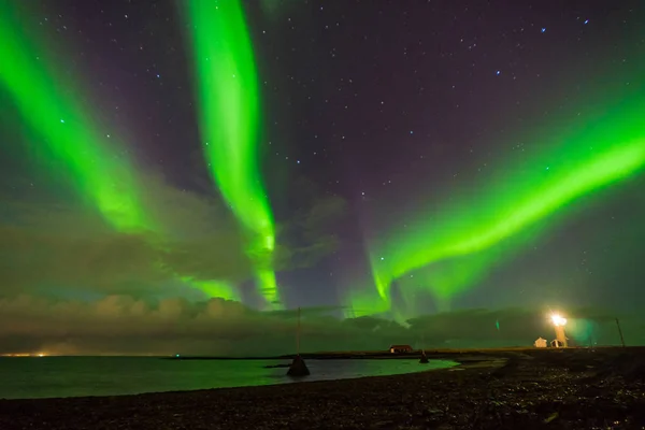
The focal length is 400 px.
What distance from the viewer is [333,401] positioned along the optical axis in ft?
86.7

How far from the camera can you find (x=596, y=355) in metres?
68.6

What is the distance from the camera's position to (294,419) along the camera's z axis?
63.4 feet

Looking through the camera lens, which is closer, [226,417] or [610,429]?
[610,429]

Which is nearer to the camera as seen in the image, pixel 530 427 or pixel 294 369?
pixel 530 427

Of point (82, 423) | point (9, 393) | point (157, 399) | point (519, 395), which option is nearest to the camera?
point (82, 423)

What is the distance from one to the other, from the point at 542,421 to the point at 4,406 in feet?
103

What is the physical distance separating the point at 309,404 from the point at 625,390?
18.1m

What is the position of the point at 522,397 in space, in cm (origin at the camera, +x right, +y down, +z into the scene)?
(1167, 1060, 2302)

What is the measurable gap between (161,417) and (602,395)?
78.0ft

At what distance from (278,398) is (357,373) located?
48.4 meters

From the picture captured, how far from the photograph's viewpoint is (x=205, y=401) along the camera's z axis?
2880cm

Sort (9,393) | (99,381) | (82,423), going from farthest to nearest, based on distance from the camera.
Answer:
(99,381)
(9,393)
(82,423)

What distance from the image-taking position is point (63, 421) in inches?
824

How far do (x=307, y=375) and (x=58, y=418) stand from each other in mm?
48905

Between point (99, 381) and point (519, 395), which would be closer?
point (519, 395)

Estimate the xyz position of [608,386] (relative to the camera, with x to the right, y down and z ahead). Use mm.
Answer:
(18517, 11083, 25562)

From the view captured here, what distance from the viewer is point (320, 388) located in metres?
36.4

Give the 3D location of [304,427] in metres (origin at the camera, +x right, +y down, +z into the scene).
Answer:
(-0.77, 9.21, 17.16)

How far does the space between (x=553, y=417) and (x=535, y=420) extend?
159 cm

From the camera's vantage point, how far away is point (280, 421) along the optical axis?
19.0m

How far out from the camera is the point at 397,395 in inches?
1113

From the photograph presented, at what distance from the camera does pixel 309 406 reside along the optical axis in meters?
24.0
